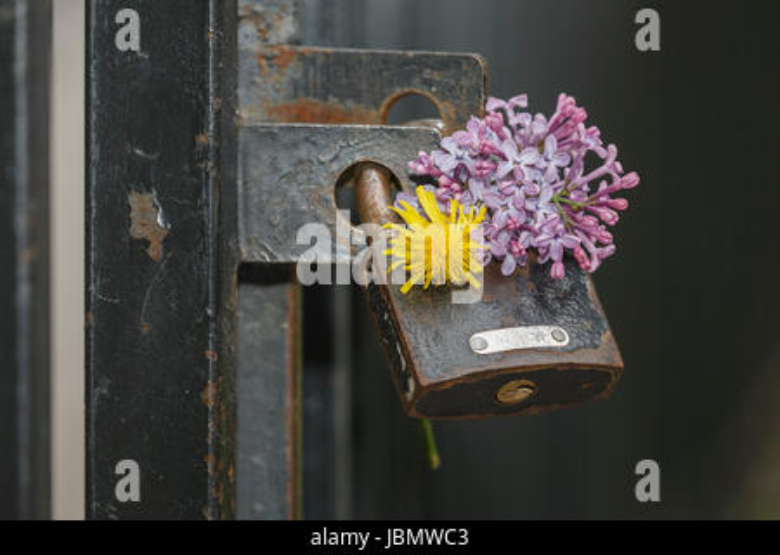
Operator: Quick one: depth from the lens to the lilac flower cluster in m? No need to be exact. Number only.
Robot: 0.28
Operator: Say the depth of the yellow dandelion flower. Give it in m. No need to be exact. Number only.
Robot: 0.27
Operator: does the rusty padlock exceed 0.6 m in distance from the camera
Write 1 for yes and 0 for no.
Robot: 0
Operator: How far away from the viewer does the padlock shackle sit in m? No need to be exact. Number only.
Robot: 0.29
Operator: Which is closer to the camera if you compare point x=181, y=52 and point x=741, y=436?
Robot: point x=181, y=52
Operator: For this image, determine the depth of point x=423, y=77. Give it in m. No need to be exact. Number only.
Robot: 0.31
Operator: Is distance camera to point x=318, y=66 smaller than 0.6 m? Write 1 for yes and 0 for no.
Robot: 1
